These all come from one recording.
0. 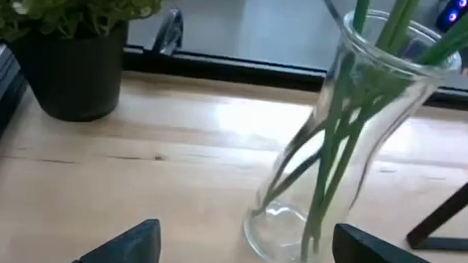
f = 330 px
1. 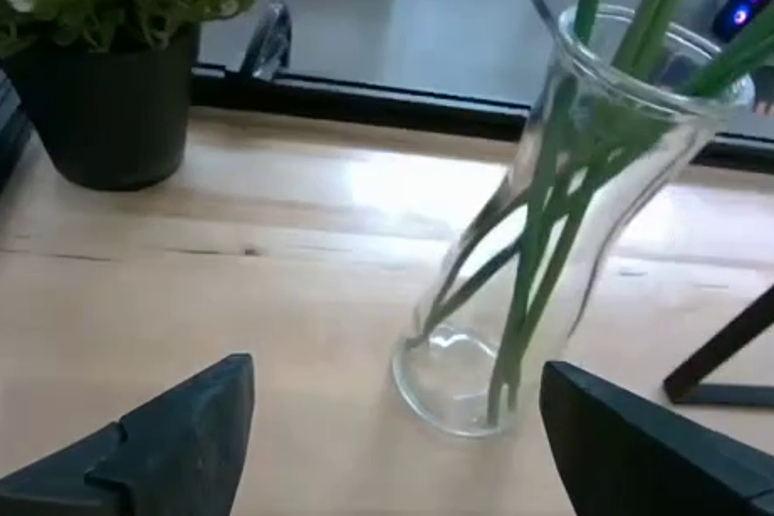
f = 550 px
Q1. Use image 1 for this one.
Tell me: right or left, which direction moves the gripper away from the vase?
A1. left

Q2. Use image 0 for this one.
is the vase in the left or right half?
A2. right

